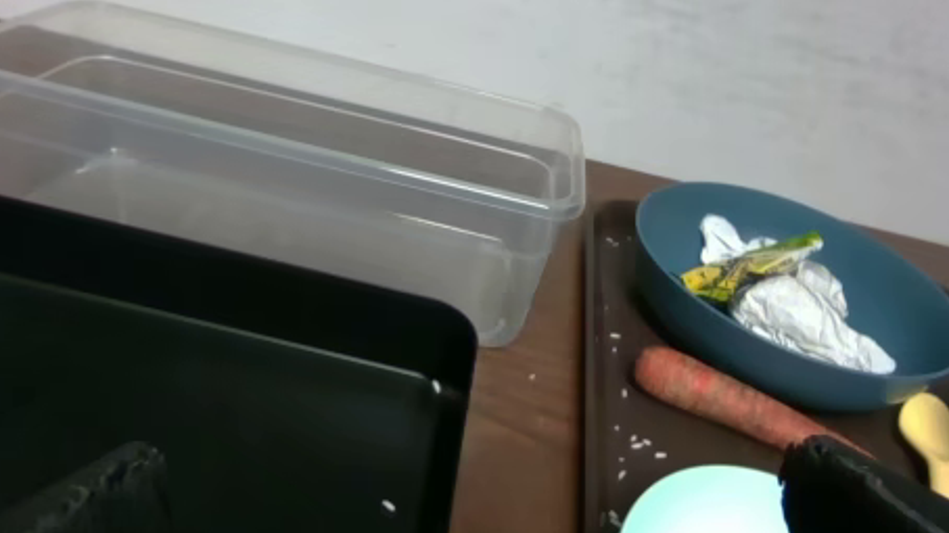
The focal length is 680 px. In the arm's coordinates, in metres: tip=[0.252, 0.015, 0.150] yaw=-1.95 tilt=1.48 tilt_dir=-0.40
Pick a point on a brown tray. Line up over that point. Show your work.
Brown tray: pixel (623, 414)
Spot straight below the gripper: below the image
Offset right in the image: about 0.117 m
Offset up in the image: about 0.182 m
Image right, in the arm's axes = (cos(yaw), sin(yaw)) = (cos(-1.95), sin(-1.95)) = (-0.370, -0.929)
Image up, in the arm's axes = (-sin(yaw), cos(yaw)) = (0.929, -0.370)
Move = offset right * image right + offset up * image up = 0.117 * (-0.370, -0.929) + 0.182 * (0.929, -0.370) = (0.126, -0.176) m
Goal = tip + move = (0.252, 0.015) + (0.126, -0.176) = (0.378, -0.161) m
Length of the move = sqrt(0.126^2 + (-0.176)^2) = 0.216 m
Lined up before the move (within 0.02 m)? 0.216 >= 0.02, so no
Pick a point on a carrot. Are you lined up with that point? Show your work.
Carrot: pixel (674, 377)
Spot straight below the gripper: below the image
Offset right in the image: about 0.138 m
Offset up in the image: about 0.194 m
Image right, in the arm's axes = (cos(yaw), sin(yaw)) = (cos(-1.95), sin(-1.95)) = (-0.370, -0.929)
Image up, in the arm's axes = (-sin(yaw), cos(yaw)) = (0.929, -0.370)
Move = offset right * image right + offset up * image up = 0.138 * (-0.370, -0.929) + 0.194 * (0.929, -0.370) = (0.129, -0.200) m
Goal = tip + move = (0.252, 0.015) + (0.129, -0.200) = (0.381, -0.185) m
Length of the move = sqrt(0.129^2 + (-0.200)^2) = 0.238 m
Lined up (within 0.02 m)? 0.238 >= 0.02, so no
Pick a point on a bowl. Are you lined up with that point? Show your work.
Bowl: pixel (901, 310)
Spot straight below the gripper: below the image
Offset right in the image: about 0.310 m
Offset up in the image: about 0.280 m
Image right, in the arm's axes = (cos(yaw), sin(yaw)) = (cos(-1.95), sin(-1.95)) = (-0.370, -0.929)
Image up, in the arm's axes = (-sin(yaw), cos(yaw)) = (0.929, -0.370)
Move = offset right * image right + offset up * image up = 0.310 * (-0.370, -0.929) + 0.280 * (0.929, -0.370) = (0.145, -0.392) m
Goal = tip + move = (0.252, 0.015) + (0.145, -0.392) = (0.397, -0.377) m
Length of the move = sqrt(0.145^2 + (-0.392)^2) = 0.418 m
Lined up (within 0.02 m)? 0.418 >= 0.02, so no
